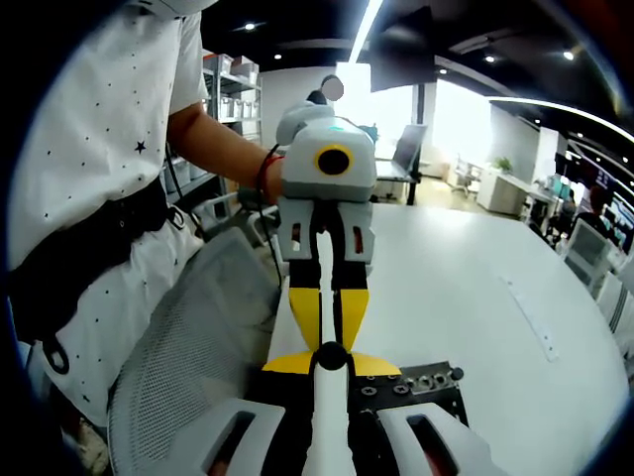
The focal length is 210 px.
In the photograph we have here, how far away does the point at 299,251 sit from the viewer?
15.5 centimetres

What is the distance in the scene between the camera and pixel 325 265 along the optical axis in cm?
48.9

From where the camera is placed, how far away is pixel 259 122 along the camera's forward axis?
2738 millimetres

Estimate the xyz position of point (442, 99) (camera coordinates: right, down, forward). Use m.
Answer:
(2.387, -3.112, 2.986)

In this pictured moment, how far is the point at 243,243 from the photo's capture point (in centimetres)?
35.6

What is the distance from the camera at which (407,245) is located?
56.6 cm

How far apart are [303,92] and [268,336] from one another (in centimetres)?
449.2

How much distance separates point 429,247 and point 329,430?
0.526 metres

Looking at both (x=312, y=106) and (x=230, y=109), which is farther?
(x=230, y=109)

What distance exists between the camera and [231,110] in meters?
1.690

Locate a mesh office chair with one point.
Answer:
[199, 328]

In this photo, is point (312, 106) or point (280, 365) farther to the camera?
point (312, 106)

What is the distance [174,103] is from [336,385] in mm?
495

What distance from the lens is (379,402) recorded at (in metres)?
0.061

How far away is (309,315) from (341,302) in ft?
0.076

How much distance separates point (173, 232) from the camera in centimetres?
20.9

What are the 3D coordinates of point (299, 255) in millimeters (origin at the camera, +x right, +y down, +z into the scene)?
(-19, 3, 153)

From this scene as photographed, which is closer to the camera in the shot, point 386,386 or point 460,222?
point 386,386
